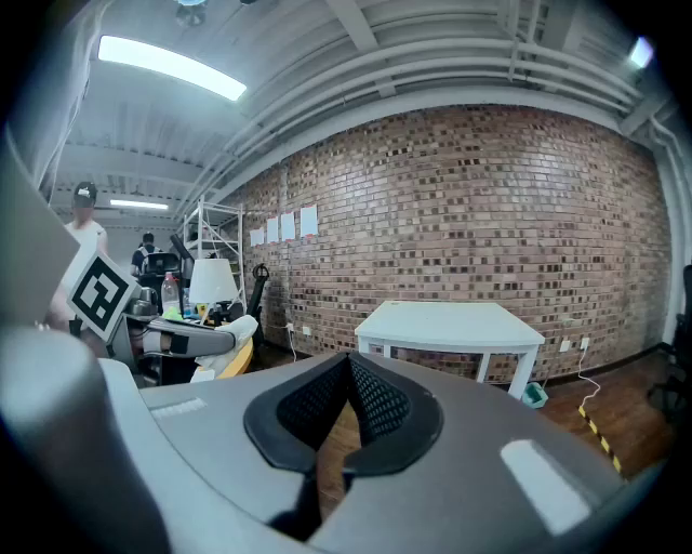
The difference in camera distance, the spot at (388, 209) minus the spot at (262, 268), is -35 cm.
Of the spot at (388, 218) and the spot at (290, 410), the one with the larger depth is the spot at (388, 218).
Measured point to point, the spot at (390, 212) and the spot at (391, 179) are 28 cm apart.
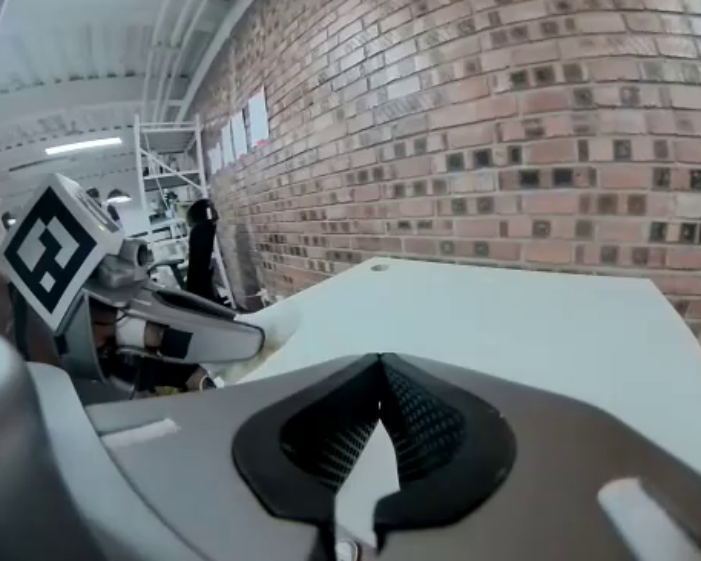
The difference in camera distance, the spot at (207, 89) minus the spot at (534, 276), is 112 cm.
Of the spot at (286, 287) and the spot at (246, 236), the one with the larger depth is the spot at (246, 236).
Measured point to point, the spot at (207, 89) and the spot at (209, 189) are 96 cm apart.
